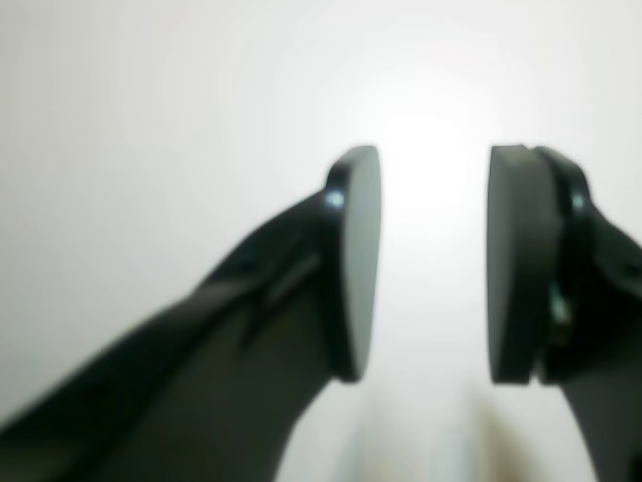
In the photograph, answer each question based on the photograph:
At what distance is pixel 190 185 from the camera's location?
8.73 inches

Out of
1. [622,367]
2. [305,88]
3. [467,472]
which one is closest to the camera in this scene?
[622,367]

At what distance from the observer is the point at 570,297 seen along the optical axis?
82 mm

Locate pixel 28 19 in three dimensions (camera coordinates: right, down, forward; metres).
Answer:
(-0.125, -0.098, 0.272)

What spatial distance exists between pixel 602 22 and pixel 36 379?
9.65 inches

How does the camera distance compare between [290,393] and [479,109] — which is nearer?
[290,393]

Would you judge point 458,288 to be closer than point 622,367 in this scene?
No

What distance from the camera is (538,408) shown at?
16.2 cm

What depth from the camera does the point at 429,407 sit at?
171 mm

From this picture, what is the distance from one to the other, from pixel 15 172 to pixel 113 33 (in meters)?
0.071

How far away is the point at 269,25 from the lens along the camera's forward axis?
9.60 inches

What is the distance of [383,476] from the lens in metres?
0.167

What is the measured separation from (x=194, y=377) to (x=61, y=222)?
0.180 metres

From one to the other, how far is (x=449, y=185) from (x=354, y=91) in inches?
2.24

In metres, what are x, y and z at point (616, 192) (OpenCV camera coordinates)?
(0.104, -0.017, 0.181)

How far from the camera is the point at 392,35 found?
0.751 ft

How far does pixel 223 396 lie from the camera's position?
73 mm

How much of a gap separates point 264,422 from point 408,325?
4.11 inches

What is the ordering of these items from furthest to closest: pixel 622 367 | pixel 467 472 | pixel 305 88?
pixel 305 88
pixel 467 472
pixel 622 367

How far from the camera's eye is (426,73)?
21.8 centimetres

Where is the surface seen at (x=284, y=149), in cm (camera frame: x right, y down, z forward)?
(-1.3, -3.5, 21.9)

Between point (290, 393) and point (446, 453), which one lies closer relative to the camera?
point (290, 393)

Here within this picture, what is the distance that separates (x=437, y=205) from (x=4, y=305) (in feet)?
0.502
